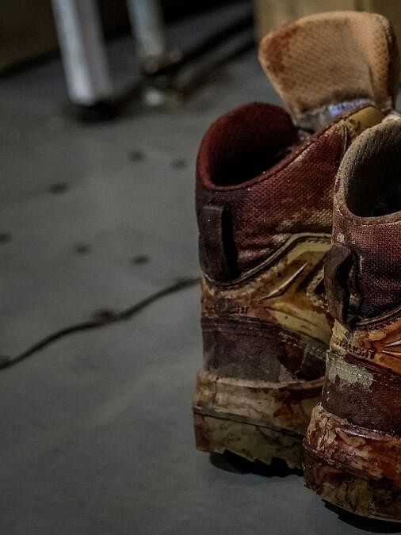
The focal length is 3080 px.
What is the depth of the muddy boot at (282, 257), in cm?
154.6
